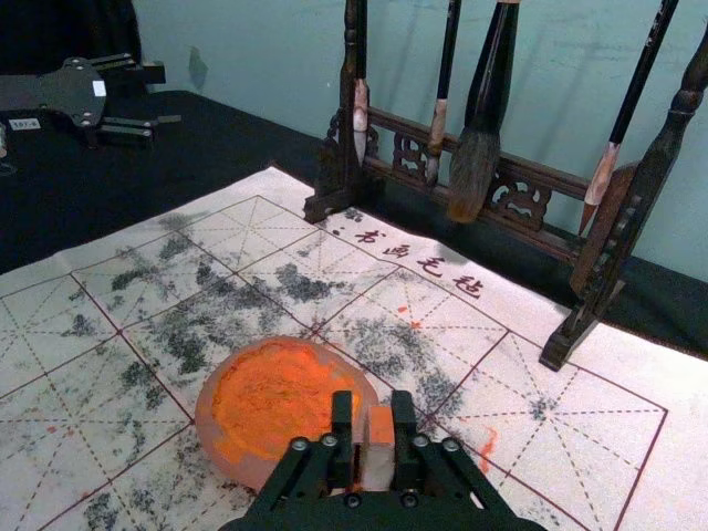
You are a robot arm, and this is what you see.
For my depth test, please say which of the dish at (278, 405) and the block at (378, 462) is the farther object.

dish

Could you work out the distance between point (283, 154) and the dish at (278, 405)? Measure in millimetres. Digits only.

402

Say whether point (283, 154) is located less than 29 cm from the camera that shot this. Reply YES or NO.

NO

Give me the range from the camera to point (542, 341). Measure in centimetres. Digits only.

30.0

